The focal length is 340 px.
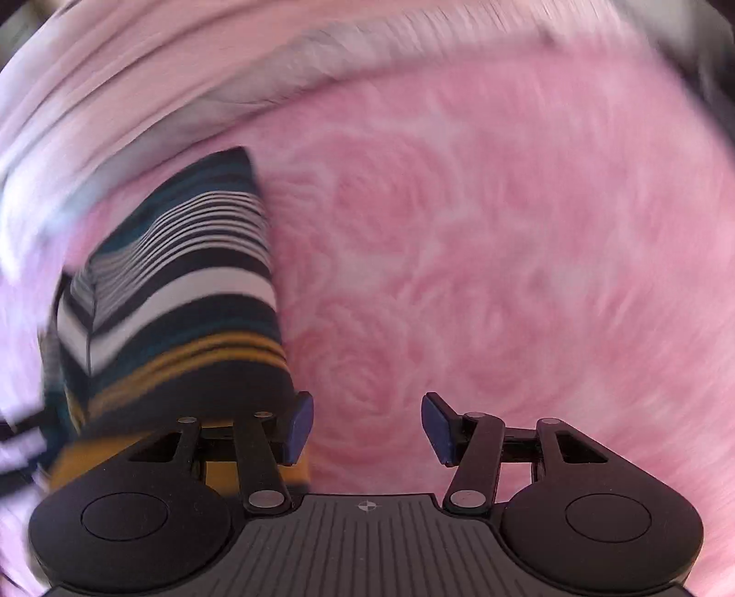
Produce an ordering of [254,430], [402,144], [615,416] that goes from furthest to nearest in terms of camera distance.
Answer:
[402,144], [615,416], [254,430]

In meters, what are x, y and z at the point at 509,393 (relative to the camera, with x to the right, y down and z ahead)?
(0.066, 0.037, 0.152)

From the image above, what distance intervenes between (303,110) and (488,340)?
21.3 centimetres

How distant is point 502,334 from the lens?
0.532ft

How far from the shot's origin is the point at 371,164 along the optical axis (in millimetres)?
202

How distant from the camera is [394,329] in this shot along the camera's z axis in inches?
6.77

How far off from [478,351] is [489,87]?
212 mm

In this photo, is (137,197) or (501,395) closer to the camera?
(501,395)

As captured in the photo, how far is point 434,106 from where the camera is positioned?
0.209 meters

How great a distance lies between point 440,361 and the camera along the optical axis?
0.163 metres

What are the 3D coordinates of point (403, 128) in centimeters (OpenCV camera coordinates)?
(2.1, -12.7, 20.4)

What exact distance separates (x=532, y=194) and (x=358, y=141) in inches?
4.66

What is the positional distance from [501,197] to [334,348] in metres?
0.130

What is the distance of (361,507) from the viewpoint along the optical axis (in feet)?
0.177

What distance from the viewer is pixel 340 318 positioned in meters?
0.179

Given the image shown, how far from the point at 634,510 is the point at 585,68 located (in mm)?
375

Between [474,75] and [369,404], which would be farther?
[474,75]

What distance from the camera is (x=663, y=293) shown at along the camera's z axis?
0.148 meters

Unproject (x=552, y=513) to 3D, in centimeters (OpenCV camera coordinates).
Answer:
(3.3, 3.6, 4.8)

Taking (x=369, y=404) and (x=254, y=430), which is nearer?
(x=254, y=430)

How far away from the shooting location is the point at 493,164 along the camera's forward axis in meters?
0.190

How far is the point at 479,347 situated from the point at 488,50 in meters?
0.288

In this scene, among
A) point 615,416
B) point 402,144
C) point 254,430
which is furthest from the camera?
point 402,144
